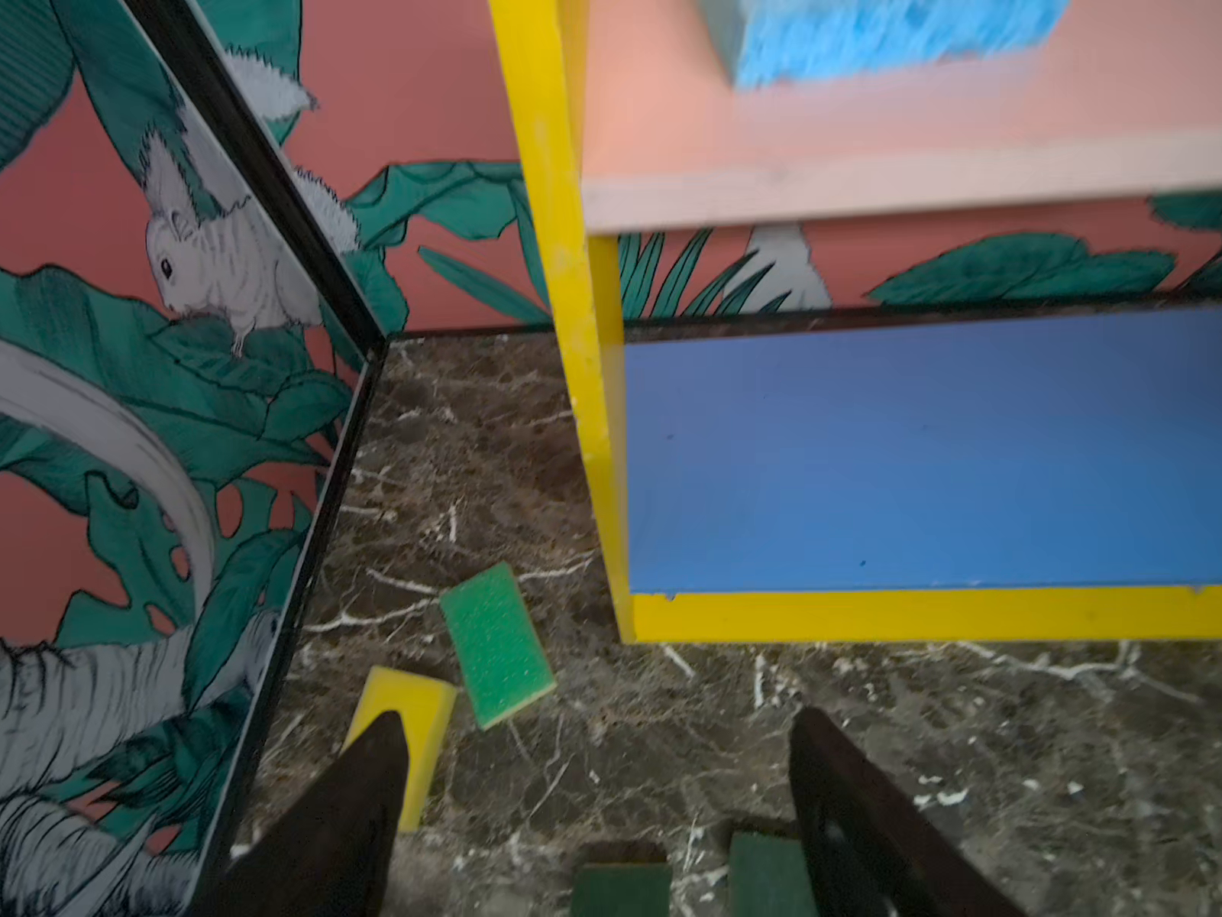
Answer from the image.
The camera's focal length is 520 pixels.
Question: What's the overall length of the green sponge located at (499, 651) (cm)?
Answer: Roughly 11.5 centimetres

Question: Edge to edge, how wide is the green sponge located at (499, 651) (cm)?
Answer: Roughly 6.9 centimetres

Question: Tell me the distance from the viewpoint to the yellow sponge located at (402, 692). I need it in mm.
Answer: Roughly 428 millimetres

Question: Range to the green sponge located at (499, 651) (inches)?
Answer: Roughly 17.6 inches

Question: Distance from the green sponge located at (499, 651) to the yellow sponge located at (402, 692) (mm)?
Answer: Roughly 83 millimetres

